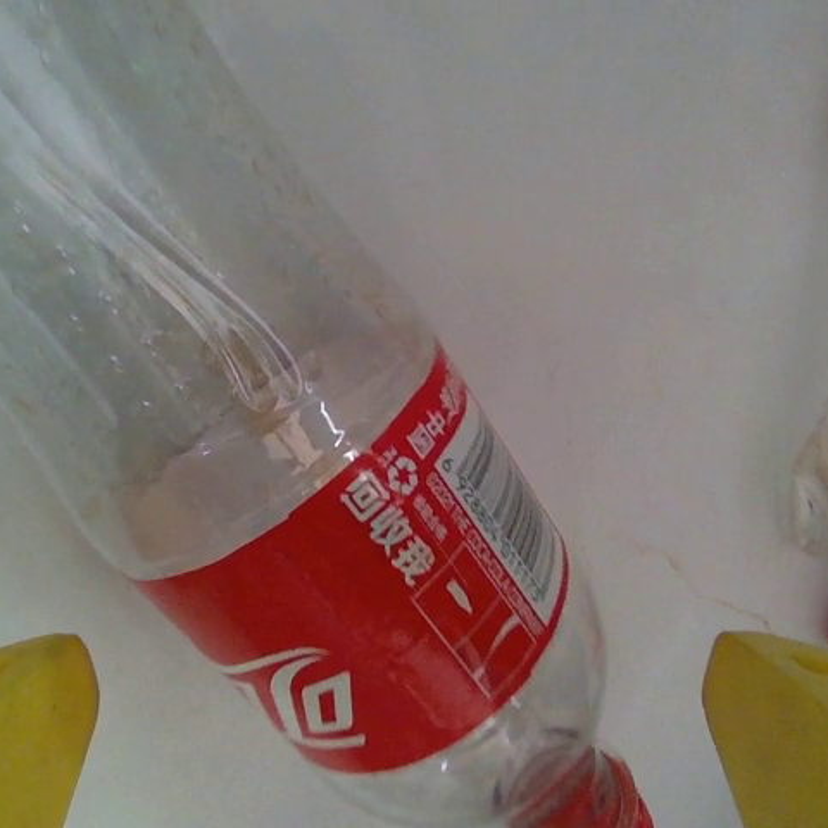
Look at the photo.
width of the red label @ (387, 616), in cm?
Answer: The red label @ (387, 616) measures 5.2 centimeters across.
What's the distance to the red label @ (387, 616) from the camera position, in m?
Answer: The depth of the red label @ (387, 616) is 0.089 meters.
